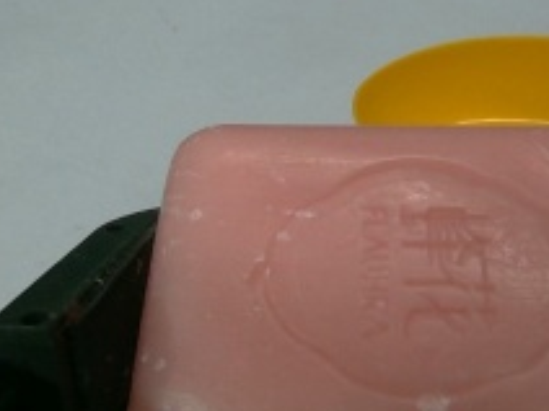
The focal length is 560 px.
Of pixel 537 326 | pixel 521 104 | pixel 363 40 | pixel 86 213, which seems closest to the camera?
pixel 537 326

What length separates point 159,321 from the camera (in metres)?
0.08

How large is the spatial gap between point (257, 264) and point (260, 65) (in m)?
0.25

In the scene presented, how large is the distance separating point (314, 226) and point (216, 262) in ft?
0.05

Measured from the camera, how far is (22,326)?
6.7 centimetres

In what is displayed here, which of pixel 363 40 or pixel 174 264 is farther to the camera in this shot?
pixel 363 40

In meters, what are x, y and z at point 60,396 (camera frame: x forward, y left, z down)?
(0.069, 0.024, 0.022)

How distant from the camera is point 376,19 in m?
0.31

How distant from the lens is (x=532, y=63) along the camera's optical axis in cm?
19.5

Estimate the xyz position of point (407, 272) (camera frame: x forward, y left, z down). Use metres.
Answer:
(0.073, -0.018, 0.009)

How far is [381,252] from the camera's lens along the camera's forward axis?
0.07 metres

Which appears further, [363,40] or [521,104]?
[363,40]

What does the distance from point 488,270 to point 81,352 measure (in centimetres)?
5.2

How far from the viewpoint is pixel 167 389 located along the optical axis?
0.07 meters

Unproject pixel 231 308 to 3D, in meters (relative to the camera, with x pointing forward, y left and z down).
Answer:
(0.075, 0.005, 0.014)

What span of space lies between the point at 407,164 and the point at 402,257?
1.4 cm

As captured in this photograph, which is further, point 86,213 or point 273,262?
point 86,213

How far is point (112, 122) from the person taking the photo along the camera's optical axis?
1.060 feet

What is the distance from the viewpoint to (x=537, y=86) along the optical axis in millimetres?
199

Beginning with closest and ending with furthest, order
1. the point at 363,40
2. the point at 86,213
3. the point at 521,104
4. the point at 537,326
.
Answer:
the point at 537,326 < the point at 521,104 < the point at 86,213 < the point at 363,40

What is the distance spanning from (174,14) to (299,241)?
332 mm

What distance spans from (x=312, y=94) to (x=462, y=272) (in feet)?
0.75

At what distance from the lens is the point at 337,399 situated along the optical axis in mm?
68
